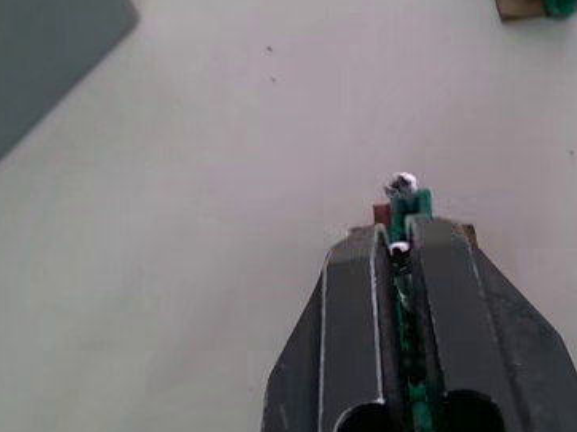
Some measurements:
What's the z-distance of the spot at (x=56, y=121) from the camera?
It's about 6.3 inches away.
In terms of depth, which comes first from the camera: the spot at (x=517, y=361) or the spot at (x=32, y=50)?
The spot at (x=517, y=361) is closer.
what is distance of the spot at (x=437, y=222) to the camera
It's about 3.8 inches away.
What's the depth of the spot at (x=278, y=424) in this frame?
Estimated at 2.6 inches.
